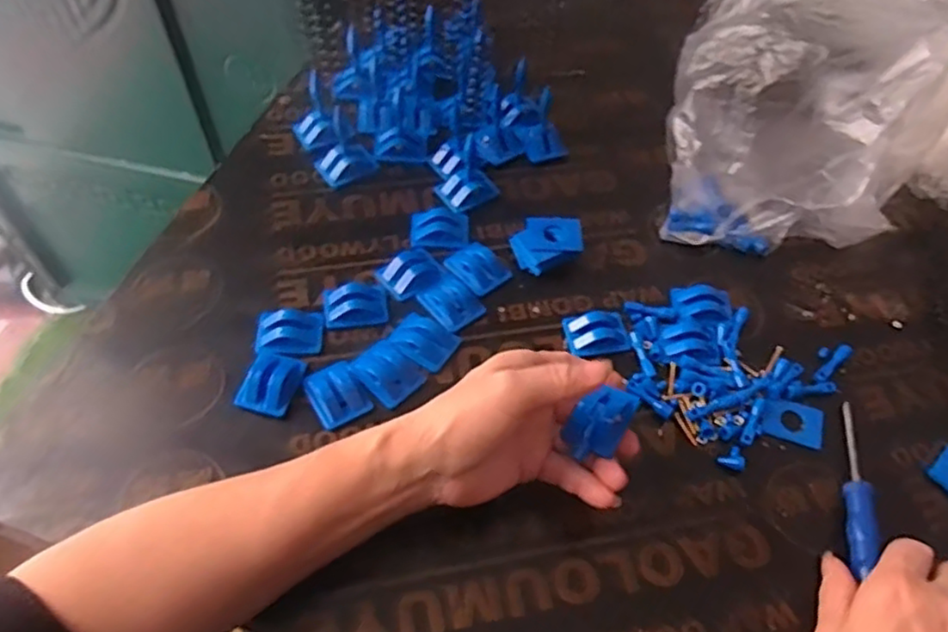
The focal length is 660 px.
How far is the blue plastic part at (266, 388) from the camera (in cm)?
43.7
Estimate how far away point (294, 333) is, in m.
0.45
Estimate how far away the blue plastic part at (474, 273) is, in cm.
50.1
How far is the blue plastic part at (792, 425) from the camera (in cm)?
45.5
